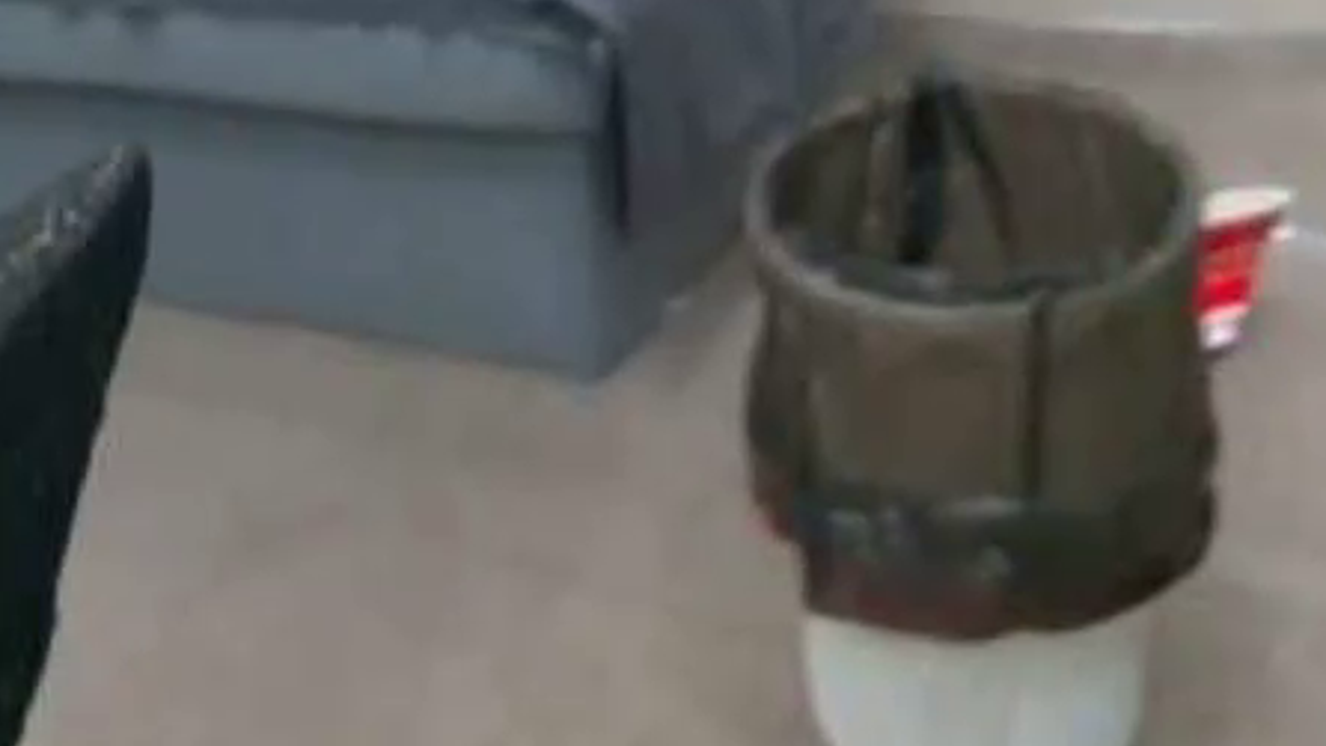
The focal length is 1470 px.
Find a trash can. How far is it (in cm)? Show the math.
Position in the image: (973, 441)
Opposite edges: (747, 447), (1217, 447)
Apparent span = 1217 - 747 = 470 px
Real span ≈ 23.7 cm
Distance = focal length · real span / apparent span = 1470 · 23.7 / 470 = 74.1 cm
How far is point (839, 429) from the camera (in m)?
0.730
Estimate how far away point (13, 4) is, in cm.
136.1
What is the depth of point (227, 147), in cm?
130.8
